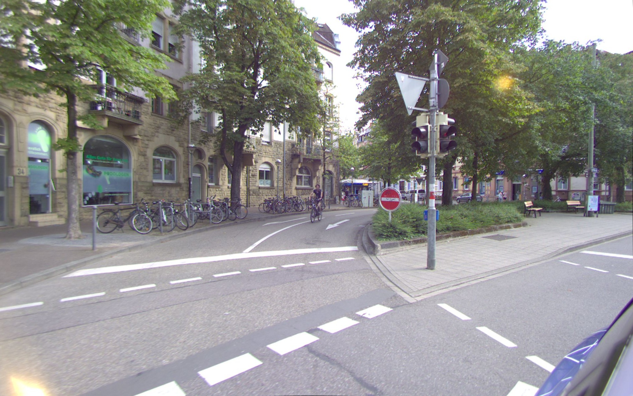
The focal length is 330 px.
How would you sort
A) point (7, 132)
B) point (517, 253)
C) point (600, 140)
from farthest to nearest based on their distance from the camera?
point (600, 140) > point (7, 132) > point (517, 253)

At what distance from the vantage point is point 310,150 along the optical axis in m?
30.7

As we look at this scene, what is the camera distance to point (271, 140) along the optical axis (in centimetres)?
2830

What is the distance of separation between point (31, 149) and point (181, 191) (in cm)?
844

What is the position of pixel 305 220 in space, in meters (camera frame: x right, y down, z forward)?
(-0.35, 1.23, 15.74)

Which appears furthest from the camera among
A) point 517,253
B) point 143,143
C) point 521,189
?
point 521,189

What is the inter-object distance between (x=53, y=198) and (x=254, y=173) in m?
15.0

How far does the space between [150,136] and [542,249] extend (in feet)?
58.2

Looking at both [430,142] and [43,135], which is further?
[43,135]

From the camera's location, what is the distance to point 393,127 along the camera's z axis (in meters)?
16.3

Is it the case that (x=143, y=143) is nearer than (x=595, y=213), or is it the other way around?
(x=143, y=143)

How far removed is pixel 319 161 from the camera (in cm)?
3176

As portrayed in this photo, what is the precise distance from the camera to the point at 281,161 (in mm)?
29203

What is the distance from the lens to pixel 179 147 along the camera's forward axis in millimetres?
19591

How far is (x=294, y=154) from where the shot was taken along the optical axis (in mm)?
30040

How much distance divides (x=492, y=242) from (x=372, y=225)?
3527mm

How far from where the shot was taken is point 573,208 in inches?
903

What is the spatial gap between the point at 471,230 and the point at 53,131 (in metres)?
15.5

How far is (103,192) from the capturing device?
1785 cm

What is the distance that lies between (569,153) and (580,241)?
1983cm

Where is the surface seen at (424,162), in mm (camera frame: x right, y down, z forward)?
(4767, -1307, 13929)

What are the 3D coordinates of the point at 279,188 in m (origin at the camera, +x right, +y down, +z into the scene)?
(-2.94, -0.45, 28.94)

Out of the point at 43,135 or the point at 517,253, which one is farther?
the point at 43,135
